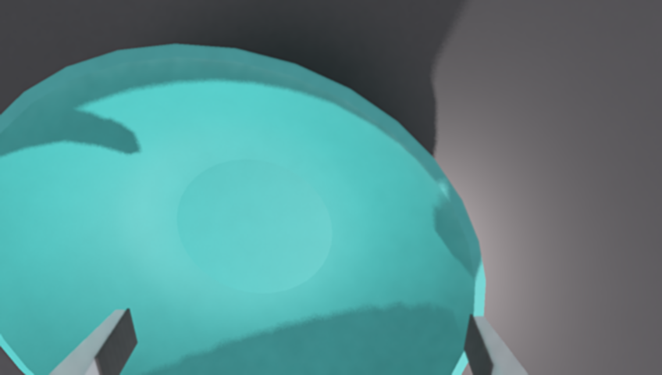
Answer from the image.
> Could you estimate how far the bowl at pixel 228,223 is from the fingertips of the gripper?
About 2.8 inches
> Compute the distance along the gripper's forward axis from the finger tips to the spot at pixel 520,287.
About 2.4 inches
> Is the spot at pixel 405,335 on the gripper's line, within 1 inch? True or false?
False
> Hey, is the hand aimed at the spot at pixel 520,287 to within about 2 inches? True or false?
False
